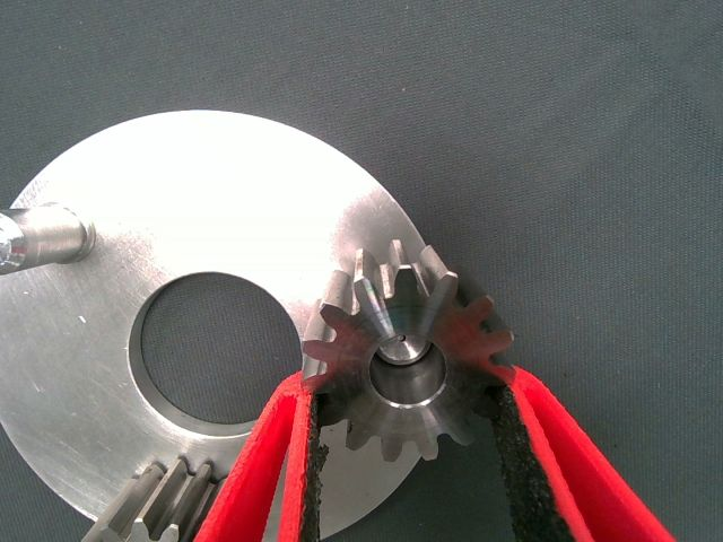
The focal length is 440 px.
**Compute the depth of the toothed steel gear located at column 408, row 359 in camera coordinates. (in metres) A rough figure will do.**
0.09 metres, roughly.

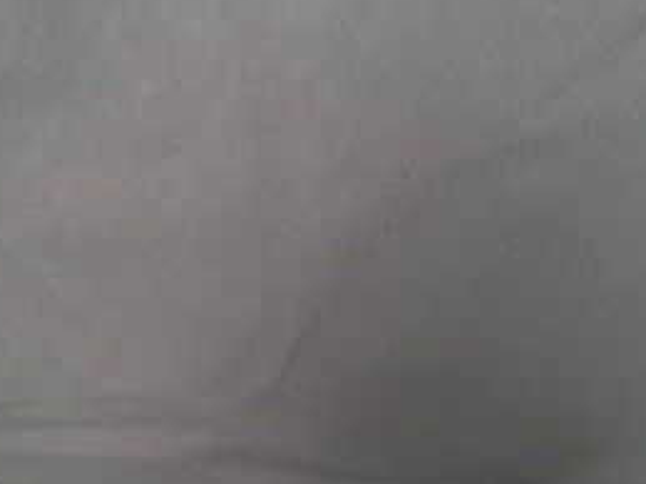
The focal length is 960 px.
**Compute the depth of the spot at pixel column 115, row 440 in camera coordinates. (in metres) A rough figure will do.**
0.25 metres, roughly.

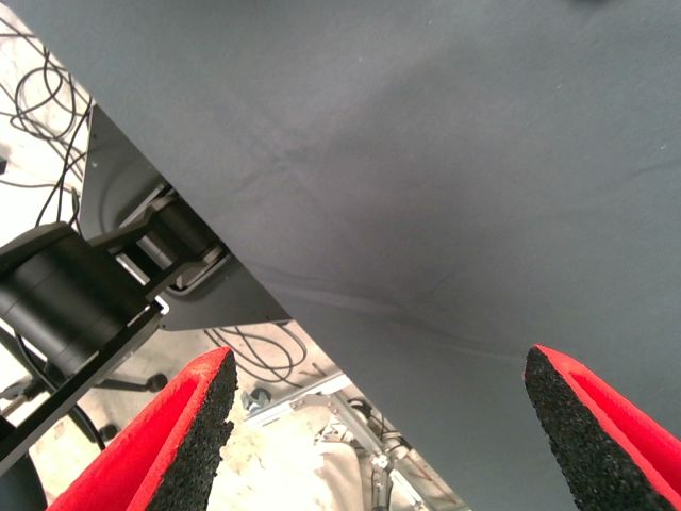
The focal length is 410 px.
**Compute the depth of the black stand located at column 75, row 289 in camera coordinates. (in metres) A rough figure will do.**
0.46 metres, roughly.

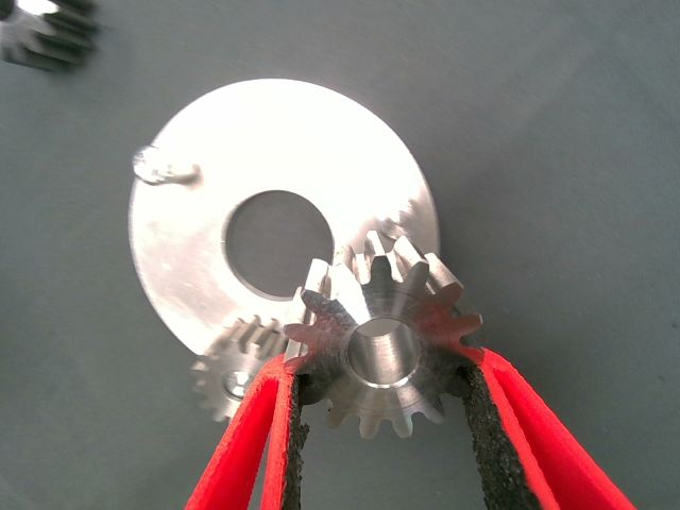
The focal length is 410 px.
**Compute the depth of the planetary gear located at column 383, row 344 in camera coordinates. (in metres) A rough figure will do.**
0.09 metres, roughly.

